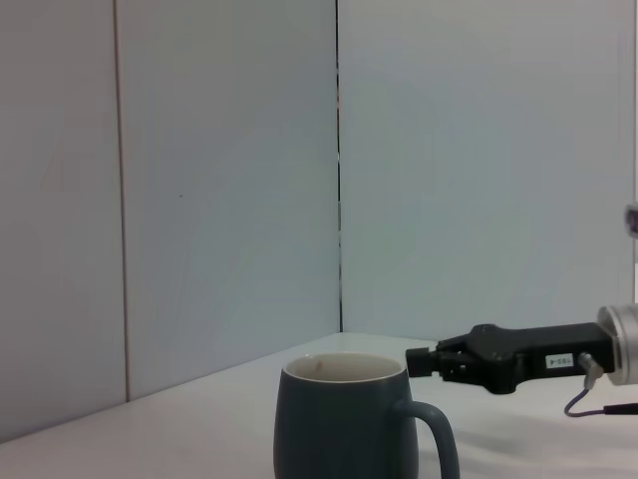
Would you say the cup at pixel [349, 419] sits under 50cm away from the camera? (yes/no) yes
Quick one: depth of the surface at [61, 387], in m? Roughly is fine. 0.56m
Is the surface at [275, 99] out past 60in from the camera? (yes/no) no
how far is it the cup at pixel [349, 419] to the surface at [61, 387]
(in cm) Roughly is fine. 34cm
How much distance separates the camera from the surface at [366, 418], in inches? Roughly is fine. 13in
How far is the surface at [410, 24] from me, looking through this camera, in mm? 852mm
